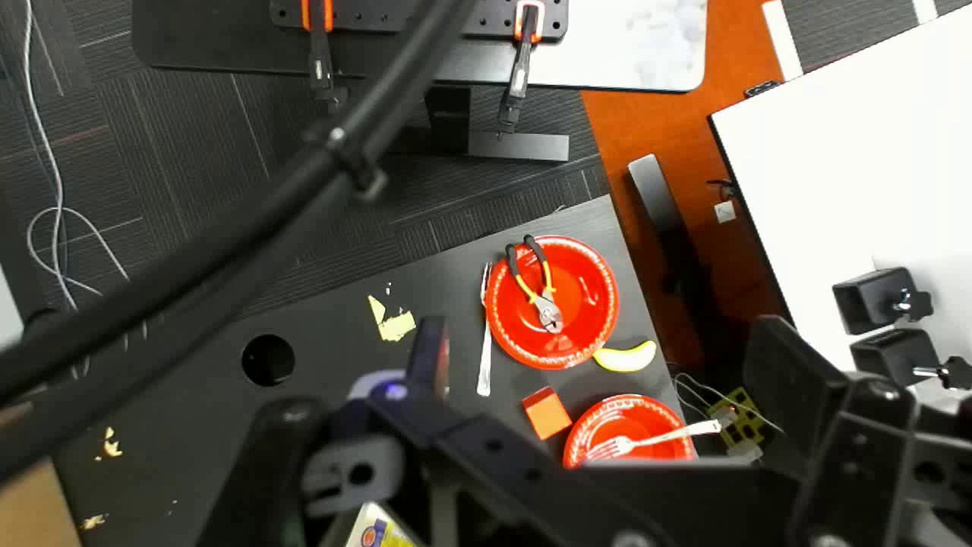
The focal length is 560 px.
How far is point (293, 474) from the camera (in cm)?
9.1
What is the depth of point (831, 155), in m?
0.92
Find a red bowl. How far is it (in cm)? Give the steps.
Pixel: (585, 287)
Edge pixels: (498, 342), (608, 266)
Size in the image = √((608 - 498)² + (342 - 266)²) = 134 px
Physical size ≈ 18.0 cm
Distance = focal length × physical size / size in the image = 560 × 18.0 / 134 = 75.2 cm
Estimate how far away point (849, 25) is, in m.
1.66
